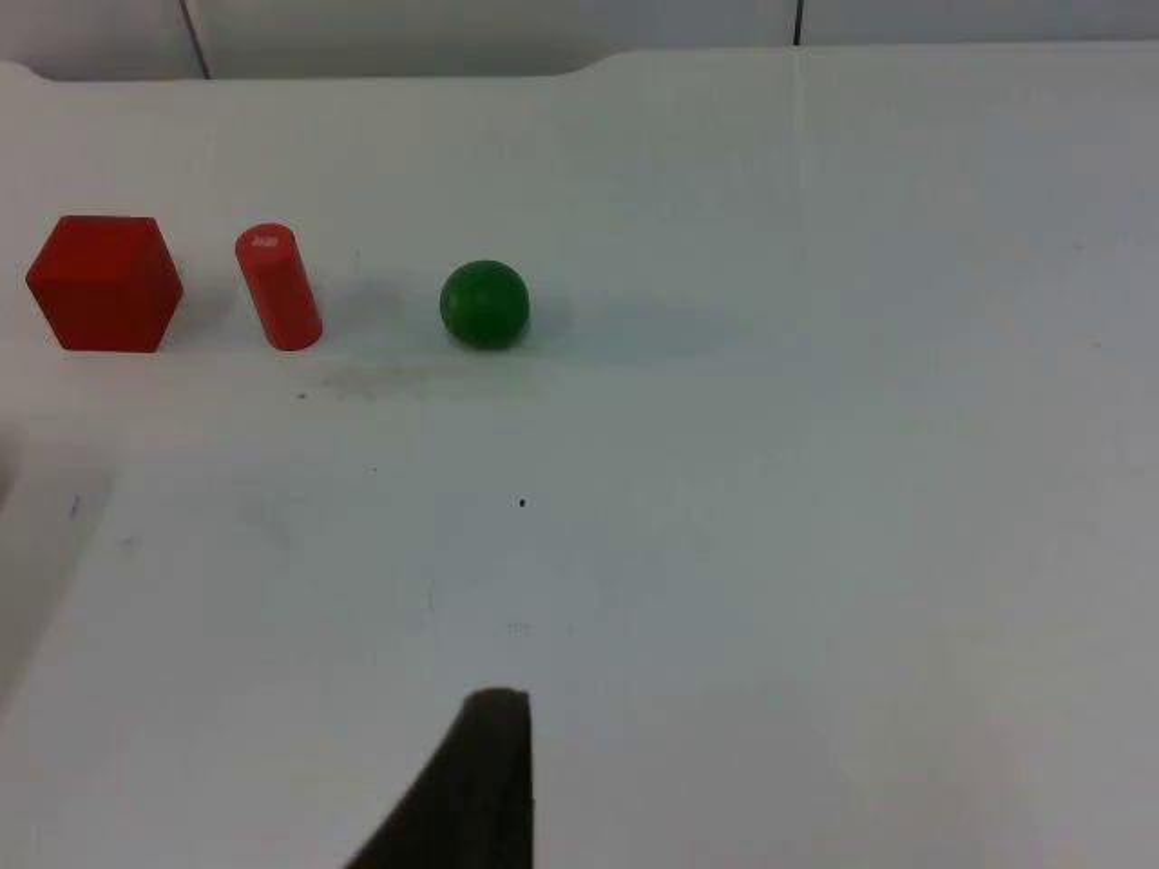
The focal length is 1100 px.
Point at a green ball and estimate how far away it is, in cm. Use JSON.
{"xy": [484, 301], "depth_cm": 53.3}
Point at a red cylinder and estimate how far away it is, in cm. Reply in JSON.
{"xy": [277, 288], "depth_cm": 53.3}
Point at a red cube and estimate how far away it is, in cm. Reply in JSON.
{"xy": [105, 279], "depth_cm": 53.0}
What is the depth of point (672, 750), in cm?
41.6
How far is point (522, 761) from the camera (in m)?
0.098
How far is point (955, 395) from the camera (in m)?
0.525
